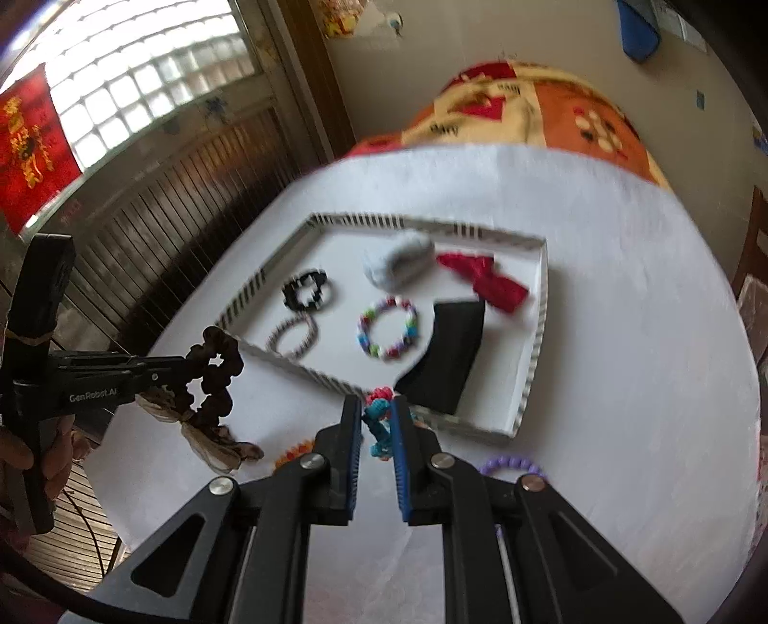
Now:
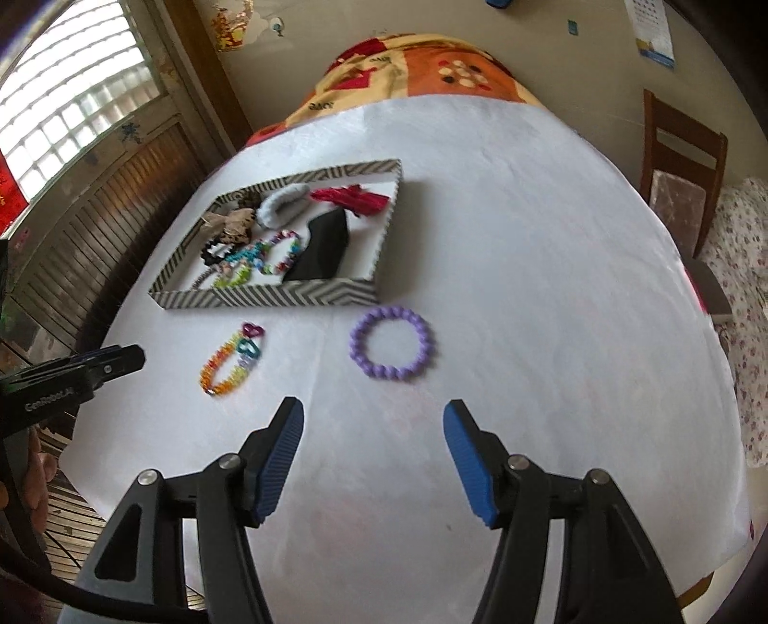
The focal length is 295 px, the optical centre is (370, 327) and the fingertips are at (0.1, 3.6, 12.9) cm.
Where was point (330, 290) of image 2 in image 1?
[461, 431]
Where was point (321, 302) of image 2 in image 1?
[441, 429]
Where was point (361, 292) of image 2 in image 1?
[496, 441]
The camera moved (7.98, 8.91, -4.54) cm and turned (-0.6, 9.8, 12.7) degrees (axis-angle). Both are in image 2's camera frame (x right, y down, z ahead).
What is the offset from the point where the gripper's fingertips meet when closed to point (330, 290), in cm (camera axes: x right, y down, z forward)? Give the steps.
Match in image 1: (461, 431)
Lens distortion: small
Without the rotation = (461, 431) rotated by (0.6, -9.8, -12.7) degrees = (427, 407)
Disparity in y = 407 - 290 = 117 px
Pixels from centre = 407 - 327 = 80 px
Depth = (focal length × move down - pixels from centre × move ahead) / disparity = (295 × 8.91 - 80 × (-4.54)) / 117 = (2628.45 - (-363.2)) / 117 = 2991.65 / 117 = 25.6 cm
Right of the camera ≈ -3.6 cm
Down from the camera ≈ -3.3 cm
From the fingertips = (right, down, depth) - fingertips = (-3.6, -3.3, 25.6) - (0.1, 3.6, 12.9) = (-3.7, -6.9, 12.7) cm
Would closing now pinch that exact spot? no
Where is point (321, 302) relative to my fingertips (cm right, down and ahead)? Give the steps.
Match in image 1: (441, 429)
Lens distortion: small
Without the rotation = (441, 429) rotated by (0.6, -9.8, -12.7) degrees = (409, 410)
Disparity in y = 410 - 302 = 108 px
Pixels from centre = 410 - 327 = 83 px
Depth = (focal length × move down - pixels from centre × move ahead) / disparity = (295 × 8.91 - 83 × (-4.54)) / 108 = (2628.45 - (-376.82)) / 108 = 3005.27 / 108 = 27.8 cm
Right of the camera = (x - centre x) × depth / focal length = (321 - 370) × 27.8 / 295 = -4.6 cm
Down from the camera = (y - centre y) × depth / focal length = (302 - 327) × 27.8 / 295 = -2.4 cm
From the fingertips = (right, down, depth) - fingertips = (-4.6, -2.4, 27.8) - (0.1, 3.6, 12.9) = (-4.7, -6.0, 14.9) cm
Would closing now pinch that exact spot? no
